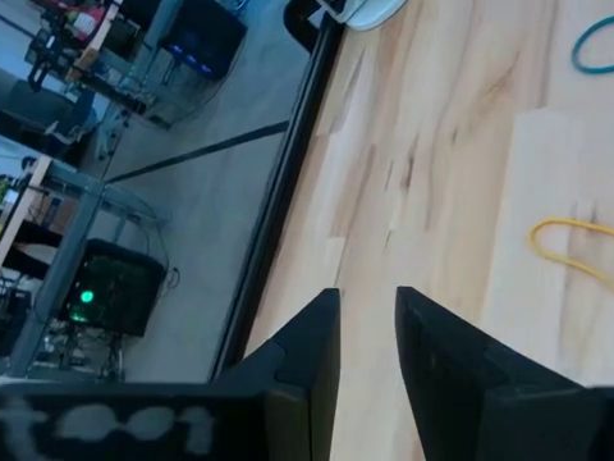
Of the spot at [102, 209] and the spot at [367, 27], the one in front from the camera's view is the spot at [367, 27].
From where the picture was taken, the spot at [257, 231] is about 0.431 m away.
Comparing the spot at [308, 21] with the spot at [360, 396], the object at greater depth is the spot at [308, 21].
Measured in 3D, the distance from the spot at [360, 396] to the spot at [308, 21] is 0.468 m.
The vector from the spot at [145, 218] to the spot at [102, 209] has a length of 0.290 m.
